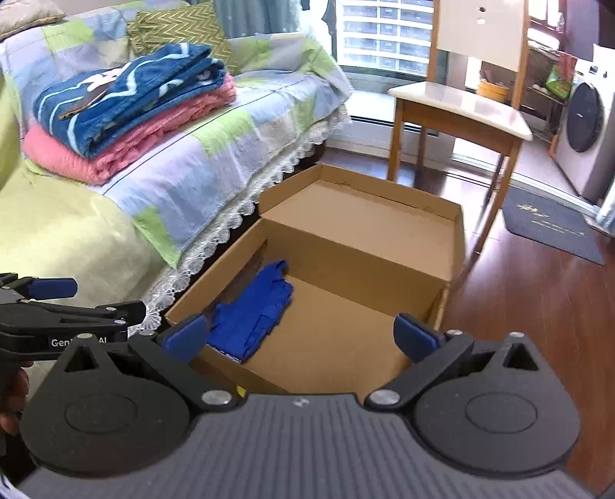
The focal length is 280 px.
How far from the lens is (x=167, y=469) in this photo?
0.033 meters

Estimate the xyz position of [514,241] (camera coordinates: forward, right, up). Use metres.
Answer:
(0.744, 0.678, 0.012)

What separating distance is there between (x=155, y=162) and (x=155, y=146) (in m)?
0.048

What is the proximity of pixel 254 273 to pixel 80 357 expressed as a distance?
0.415 metres

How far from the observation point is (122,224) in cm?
35.2

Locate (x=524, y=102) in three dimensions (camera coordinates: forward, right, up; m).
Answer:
(1.509, 1.703, 1.110)

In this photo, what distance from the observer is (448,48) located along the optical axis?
691 mm

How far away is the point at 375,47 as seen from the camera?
6.676 feet

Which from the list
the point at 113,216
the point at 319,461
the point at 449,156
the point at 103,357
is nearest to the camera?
the point at 319,461

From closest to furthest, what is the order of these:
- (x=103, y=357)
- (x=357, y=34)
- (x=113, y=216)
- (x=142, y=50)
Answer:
1. (x=103, y=357)
2. (x=113, y=216)
3. (x=142, y=50)
4. (x=357, y=34)

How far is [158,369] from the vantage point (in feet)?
0.203

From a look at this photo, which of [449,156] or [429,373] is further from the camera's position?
[449,156]

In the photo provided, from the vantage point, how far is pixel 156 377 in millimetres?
62

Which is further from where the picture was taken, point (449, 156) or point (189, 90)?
point (449, 156)

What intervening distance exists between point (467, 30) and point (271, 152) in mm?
768

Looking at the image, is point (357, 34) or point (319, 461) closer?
point (319, 461)

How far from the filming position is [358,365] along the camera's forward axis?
14.68 inches

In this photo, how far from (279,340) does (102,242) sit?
0.292 metres

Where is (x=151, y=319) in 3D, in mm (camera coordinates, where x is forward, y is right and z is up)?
(429, -262, -127)

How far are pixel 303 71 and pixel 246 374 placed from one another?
35.22 inches

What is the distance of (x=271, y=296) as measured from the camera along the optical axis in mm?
425

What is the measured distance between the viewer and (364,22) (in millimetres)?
1909

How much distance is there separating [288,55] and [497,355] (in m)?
1.005
